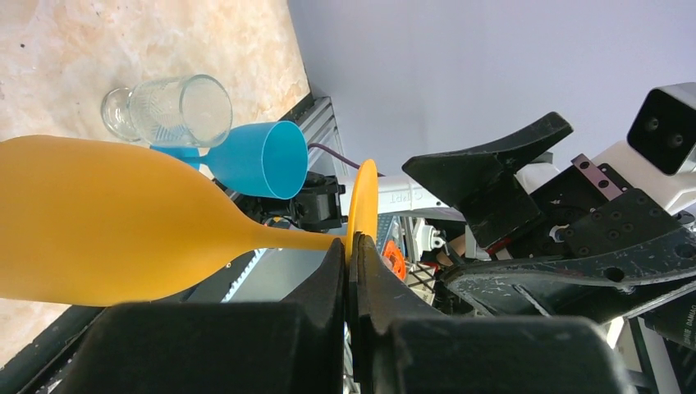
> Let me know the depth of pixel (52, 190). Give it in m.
~0.139 m.
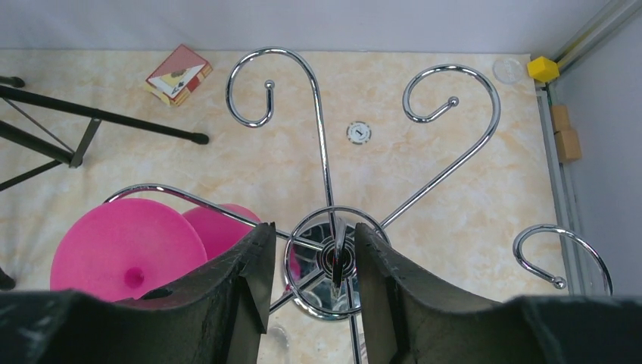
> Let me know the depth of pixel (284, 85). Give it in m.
~0.561 m.
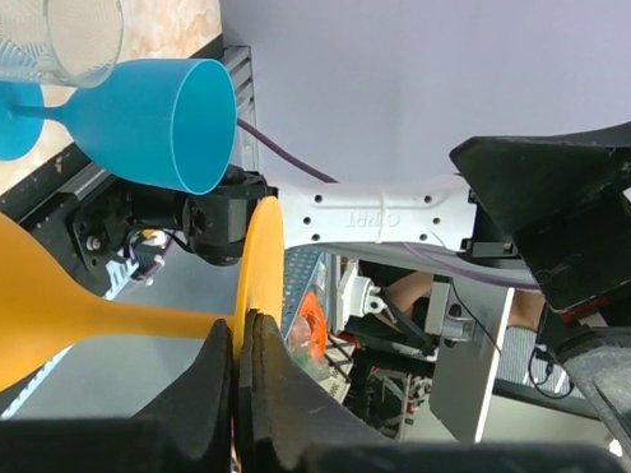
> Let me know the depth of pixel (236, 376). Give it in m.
~0.104 m.
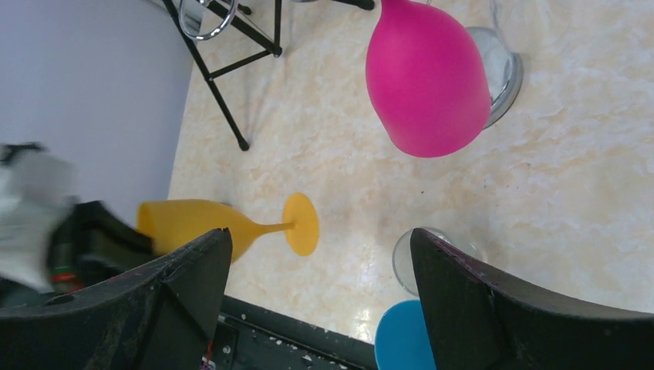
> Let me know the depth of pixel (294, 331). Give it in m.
~0.545 m.
